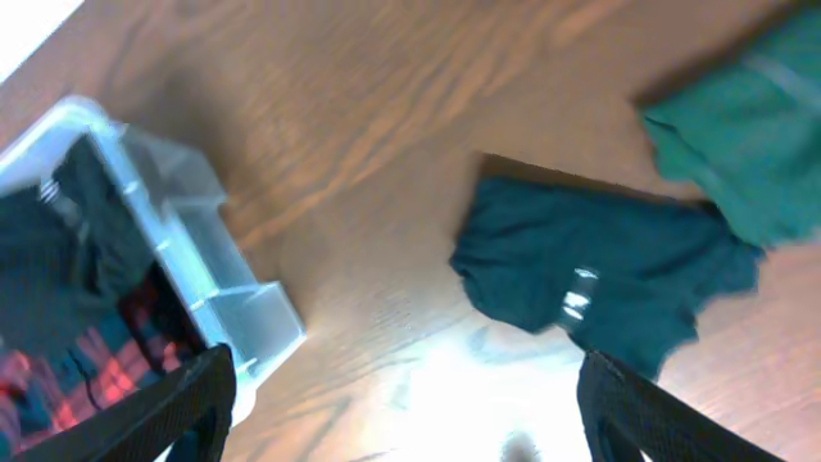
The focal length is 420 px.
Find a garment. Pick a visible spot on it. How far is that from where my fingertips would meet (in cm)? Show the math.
Where the fingertips would meet: pixel (405, 382), depth: about 9.5 cm
Garment: pixel (662, 257), depth: about 33.2 cm
Forward = object depth - fingertip depth = 33.2 - 9.5 = 23.7 cm
Right of the fingertips: about 20.6 cm
Down from the fingertips: about -1.2 cm
Straight-line distance = sqrt(forward^2 + right^2 + down^2) = sqrt(23.7^2 + 20.6^2 + (-1.2)^2) = 31.4 cm
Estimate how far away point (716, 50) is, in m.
0.33
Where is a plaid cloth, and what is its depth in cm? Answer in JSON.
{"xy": [58, 389], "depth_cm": 34.6}
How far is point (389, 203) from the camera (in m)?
0.40
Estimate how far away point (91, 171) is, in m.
0.33
